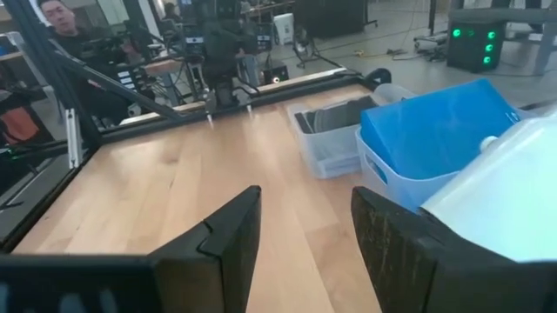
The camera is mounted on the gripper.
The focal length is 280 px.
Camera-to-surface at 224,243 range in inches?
2.6
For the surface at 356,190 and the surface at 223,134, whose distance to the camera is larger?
surface at 223,134
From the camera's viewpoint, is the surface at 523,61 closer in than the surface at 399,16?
Yes
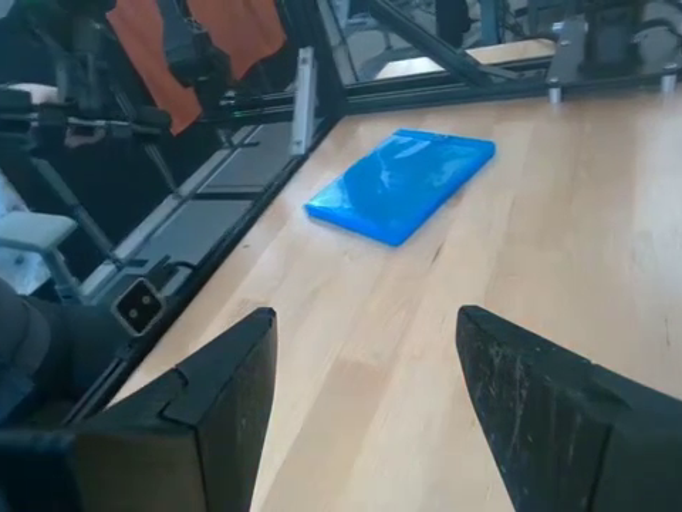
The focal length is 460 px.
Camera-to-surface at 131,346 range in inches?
16.6
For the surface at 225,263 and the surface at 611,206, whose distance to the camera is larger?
surface at 225,263
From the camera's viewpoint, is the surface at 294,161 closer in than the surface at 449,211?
No
